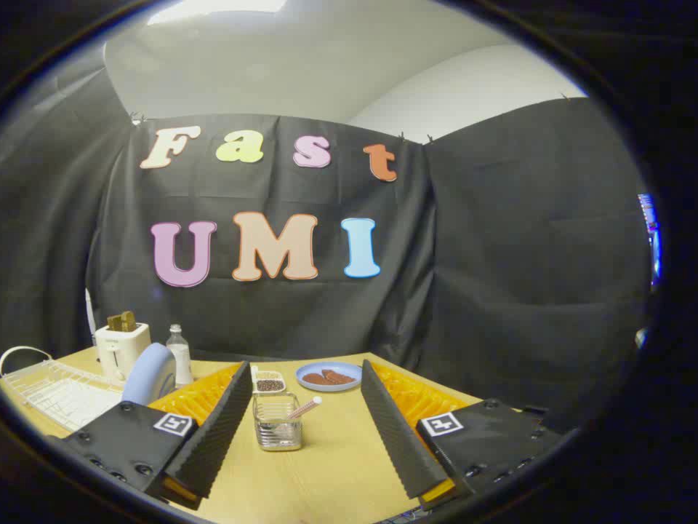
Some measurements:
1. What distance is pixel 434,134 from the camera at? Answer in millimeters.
About 1254 millimeters.
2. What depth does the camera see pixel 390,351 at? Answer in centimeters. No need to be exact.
About 108 centimeters.
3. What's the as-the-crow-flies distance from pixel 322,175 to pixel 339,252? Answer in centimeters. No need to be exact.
About 43 centimeters.
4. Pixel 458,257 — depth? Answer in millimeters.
About 1031 millimeters.
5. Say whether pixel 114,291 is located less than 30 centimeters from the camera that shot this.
No.
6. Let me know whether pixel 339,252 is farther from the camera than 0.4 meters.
Yes.
